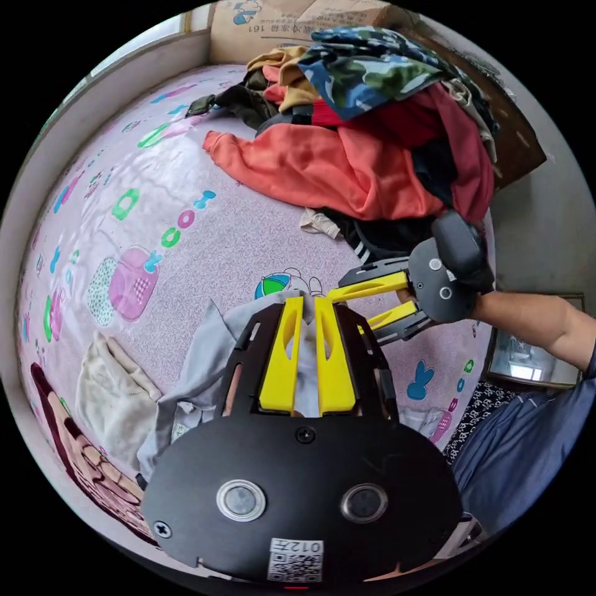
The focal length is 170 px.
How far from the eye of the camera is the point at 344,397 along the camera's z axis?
2.52 inches

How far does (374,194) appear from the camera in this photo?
25.8 cm

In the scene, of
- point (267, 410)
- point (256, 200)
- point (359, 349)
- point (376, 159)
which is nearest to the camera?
point (267, 410)

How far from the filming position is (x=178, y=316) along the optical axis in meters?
0.266

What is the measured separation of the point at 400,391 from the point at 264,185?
52.6 centimetres

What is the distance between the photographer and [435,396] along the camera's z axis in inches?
13.31

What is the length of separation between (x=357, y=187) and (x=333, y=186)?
4.5 centimetres

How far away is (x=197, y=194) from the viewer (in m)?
0.290

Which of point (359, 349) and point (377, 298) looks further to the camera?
point (377, 298)

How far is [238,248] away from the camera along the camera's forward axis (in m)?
0.296

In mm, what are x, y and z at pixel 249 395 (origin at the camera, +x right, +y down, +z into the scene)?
(-21, 37, 63)

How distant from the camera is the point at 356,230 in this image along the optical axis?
31.8cm

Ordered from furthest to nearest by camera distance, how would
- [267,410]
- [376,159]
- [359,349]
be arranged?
[376,159], [359,349], [267,410]

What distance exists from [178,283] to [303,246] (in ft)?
0.790

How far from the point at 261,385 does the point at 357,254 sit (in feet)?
1.042

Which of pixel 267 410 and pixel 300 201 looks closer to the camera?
pixel 267 410

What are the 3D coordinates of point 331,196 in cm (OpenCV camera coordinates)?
(5.8, -20.2, 29.3)

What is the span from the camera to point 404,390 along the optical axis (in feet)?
1.065

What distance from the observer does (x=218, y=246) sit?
0.291 meters

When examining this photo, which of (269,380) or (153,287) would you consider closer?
(269,380)

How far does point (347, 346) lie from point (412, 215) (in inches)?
13.71

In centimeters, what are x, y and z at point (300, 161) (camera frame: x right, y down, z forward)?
(0.0, -26.1, 26.0)

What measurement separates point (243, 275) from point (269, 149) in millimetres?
264
